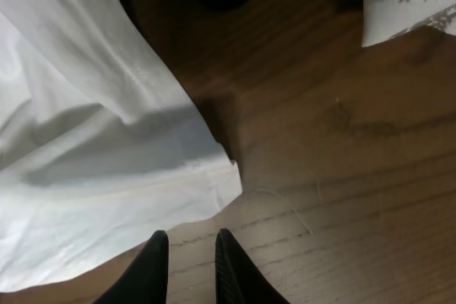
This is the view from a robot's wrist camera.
Q1. How far away does the cloth at (77, 161) sit from the point where this was shot? Answer in centimetres. Answer in JSON.
A1. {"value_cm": 15.2}

Q2. Does the cloth at (77, 161) appear on the right-hand side relative to the gripper? Answer in JSON.
A2. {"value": false}

